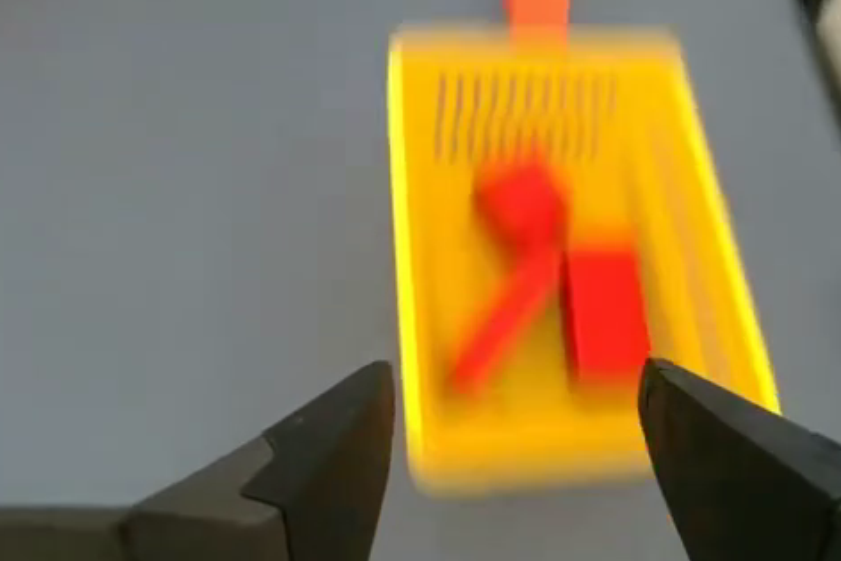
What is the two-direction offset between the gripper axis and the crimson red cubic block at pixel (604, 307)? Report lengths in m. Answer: Right by 0.045 m / down by 0.027 m.
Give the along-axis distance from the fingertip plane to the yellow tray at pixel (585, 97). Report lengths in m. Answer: Approx. 0.148 m.
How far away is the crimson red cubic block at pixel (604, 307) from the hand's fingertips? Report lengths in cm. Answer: Approx. 12.7 cm.
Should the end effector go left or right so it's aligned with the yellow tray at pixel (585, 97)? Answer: Right.
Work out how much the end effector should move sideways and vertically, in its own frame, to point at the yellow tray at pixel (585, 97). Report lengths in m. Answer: Right by 0.038 m / up by 0.050 m.
